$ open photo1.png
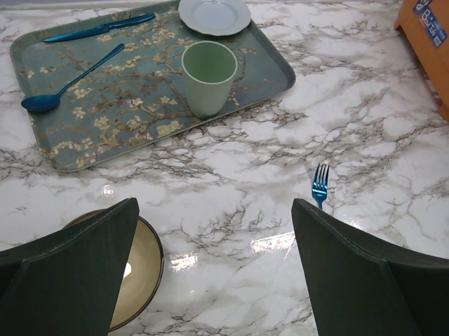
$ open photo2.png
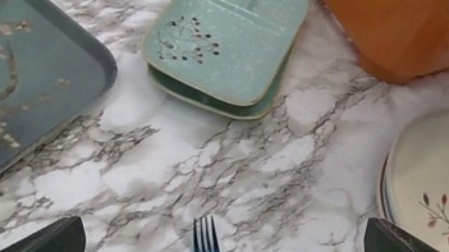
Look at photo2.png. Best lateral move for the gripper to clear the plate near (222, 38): right.
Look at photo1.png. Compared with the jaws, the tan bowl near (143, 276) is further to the left in the image.
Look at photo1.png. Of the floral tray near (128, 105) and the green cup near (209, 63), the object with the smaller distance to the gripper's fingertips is the green cup.
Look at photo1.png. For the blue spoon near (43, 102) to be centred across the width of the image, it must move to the right.
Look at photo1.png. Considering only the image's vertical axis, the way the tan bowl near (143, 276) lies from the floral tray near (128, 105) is down.
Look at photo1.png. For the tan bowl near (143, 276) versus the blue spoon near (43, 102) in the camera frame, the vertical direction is down.
